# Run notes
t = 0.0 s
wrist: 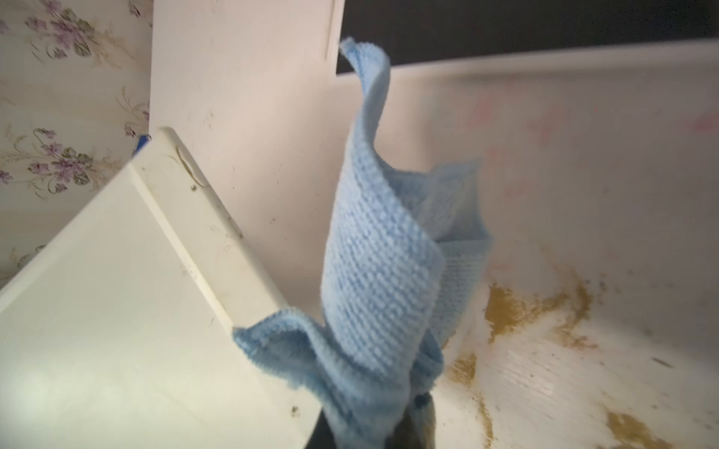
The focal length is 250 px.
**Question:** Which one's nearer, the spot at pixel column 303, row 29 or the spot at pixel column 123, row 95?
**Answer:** The spot at pixel column 303, row 29.

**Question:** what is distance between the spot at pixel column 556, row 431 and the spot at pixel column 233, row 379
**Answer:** 16.8 centimetres.

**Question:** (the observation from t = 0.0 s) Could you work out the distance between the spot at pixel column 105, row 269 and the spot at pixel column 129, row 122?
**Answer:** 61.2 centimetres.

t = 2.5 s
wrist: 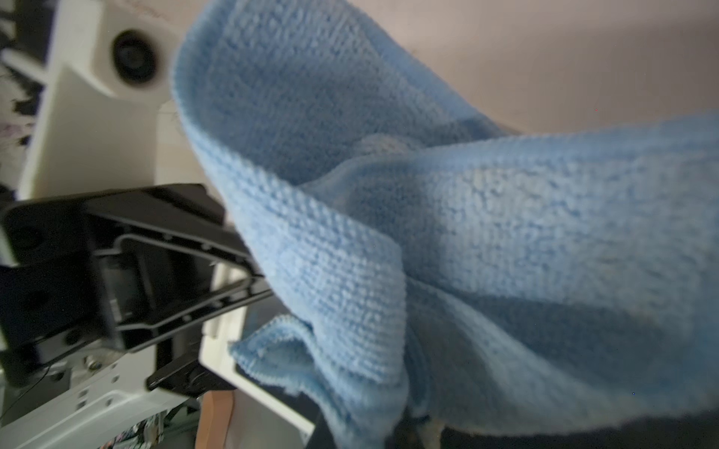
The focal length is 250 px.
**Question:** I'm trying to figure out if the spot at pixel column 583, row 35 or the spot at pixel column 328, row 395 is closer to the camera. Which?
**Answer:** The spot at pixel column 328, row 395.

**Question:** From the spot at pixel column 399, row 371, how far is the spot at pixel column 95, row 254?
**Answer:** 12.4 centimetres.

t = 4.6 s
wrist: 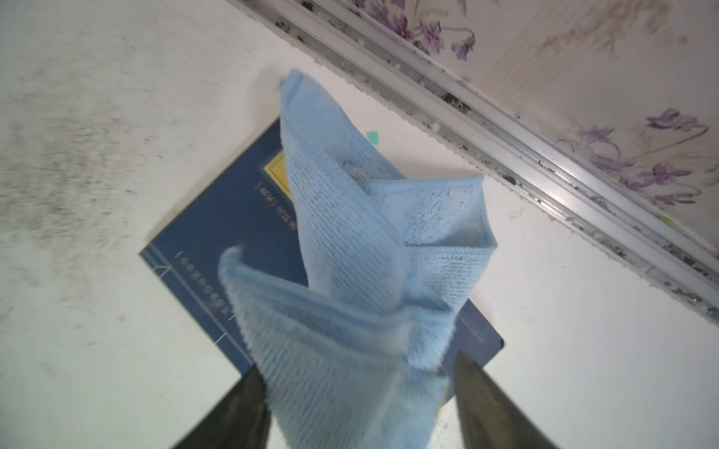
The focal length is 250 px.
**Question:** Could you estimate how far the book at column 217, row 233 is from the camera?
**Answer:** 15.2 centimetres.

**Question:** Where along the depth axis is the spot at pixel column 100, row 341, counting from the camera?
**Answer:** 15.8 centimetres.

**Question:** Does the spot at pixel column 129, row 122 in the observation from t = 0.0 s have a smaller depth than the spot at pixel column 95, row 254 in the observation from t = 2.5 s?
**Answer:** No.

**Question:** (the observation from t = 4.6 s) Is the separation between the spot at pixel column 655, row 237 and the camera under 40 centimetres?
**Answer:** Yes.

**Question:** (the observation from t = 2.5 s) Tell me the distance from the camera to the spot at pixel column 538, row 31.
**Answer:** 14.3 centimetres.

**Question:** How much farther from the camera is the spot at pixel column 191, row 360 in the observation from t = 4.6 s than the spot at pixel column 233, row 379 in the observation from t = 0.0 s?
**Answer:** 3.5 centimetres.

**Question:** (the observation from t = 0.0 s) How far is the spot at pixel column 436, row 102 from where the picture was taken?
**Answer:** 16.5 centimetres.

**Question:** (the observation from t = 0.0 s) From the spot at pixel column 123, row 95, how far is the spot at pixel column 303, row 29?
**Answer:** 54.2 centimetres.

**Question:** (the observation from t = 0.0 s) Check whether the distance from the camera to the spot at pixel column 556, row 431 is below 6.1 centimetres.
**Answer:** No.

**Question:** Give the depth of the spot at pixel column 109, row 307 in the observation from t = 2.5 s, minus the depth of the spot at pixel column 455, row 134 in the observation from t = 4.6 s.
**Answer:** -7.6 centimetres.

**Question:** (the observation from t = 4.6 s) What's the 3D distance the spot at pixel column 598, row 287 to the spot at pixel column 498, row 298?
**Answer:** 6.9 centimetres.

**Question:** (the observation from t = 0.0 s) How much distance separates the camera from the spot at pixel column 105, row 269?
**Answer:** 12.4 centimetres.

